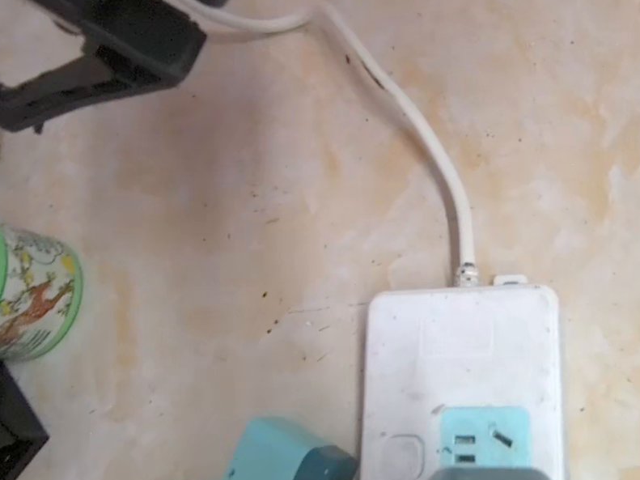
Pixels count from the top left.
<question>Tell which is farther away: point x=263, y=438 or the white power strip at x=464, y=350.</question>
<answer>Point x=263, y=438.</answer>
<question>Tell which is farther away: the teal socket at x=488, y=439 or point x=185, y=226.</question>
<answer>Point x=185, y=226.</answer>
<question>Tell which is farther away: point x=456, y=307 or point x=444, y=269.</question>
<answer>Point x=444, y=269.</answer>
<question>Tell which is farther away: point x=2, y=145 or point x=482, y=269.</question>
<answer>Point x=2, y=145.</answer>
